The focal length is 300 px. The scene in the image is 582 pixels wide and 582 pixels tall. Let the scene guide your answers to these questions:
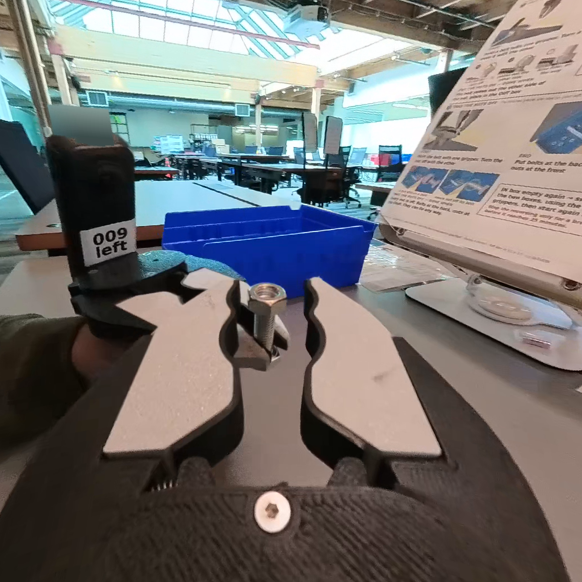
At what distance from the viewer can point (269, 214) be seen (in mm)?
604

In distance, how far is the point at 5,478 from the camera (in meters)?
0.186

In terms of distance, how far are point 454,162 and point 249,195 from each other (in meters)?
0.906

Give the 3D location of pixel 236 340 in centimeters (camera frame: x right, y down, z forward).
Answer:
(-2.0, 1.8, 10.6)

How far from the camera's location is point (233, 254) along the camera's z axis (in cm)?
36.9

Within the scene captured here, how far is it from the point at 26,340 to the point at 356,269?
1.403 ft

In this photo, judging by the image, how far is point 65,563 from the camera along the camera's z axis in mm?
41

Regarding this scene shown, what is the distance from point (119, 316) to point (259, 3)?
19.456 ft

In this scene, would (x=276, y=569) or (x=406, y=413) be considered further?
(x=406, y=413)

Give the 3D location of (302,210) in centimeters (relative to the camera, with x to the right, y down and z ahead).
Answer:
(2.2, -16.5, 63.5)

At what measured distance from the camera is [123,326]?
0.150m

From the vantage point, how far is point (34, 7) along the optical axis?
13.817 feet

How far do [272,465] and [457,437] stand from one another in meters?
0.177

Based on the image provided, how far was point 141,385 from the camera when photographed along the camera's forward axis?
0.074m

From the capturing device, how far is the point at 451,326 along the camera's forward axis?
0.409 metres

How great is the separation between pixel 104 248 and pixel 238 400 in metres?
0.188

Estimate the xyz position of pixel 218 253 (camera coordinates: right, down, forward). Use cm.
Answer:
(-8.7, -4.4, 35.7)

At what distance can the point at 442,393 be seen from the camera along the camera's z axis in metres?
0.077

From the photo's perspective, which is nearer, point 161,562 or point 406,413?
point 161,562

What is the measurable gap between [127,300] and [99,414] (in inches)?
4.66
